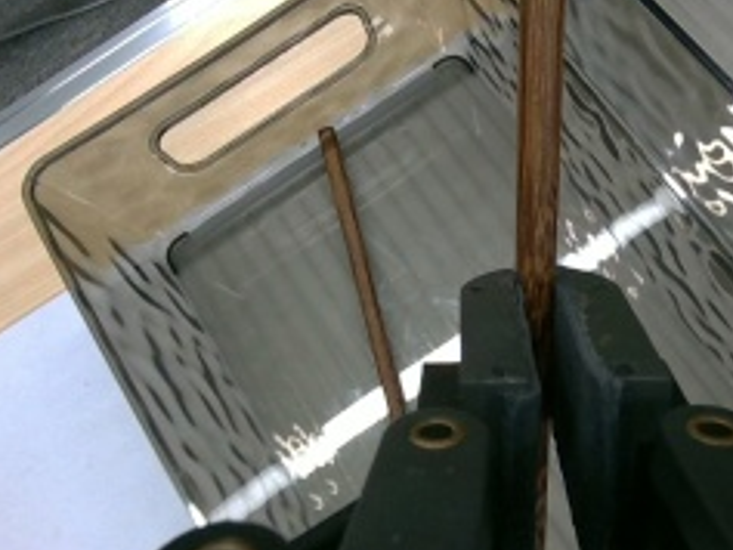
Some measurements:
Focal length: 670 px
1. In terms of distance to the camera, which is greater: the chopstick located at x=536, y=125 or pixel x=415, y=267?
pixel x=415, y=267
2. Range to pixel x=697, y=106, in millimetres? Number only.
192
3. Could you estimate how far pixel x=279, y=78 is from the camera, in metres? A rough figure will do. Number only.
0.24
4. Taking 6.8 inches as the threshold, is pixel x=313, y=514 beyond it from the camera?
Yes
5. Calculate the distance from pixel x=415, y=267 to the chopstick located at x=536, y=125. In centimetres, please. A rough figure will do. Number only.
18
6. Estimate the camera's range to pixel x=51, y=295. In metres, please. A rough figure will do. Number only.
0.32
